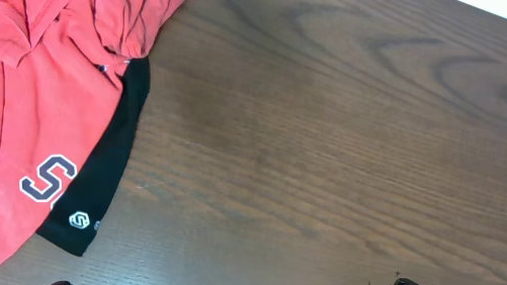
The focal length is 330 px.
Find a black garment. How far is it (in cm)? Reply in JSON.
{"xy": [72, 222], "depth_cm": 32.4}
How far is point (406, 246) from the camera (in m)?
0.392
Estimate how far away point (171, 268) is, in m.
0.345
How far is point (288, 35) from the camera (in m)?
0.390
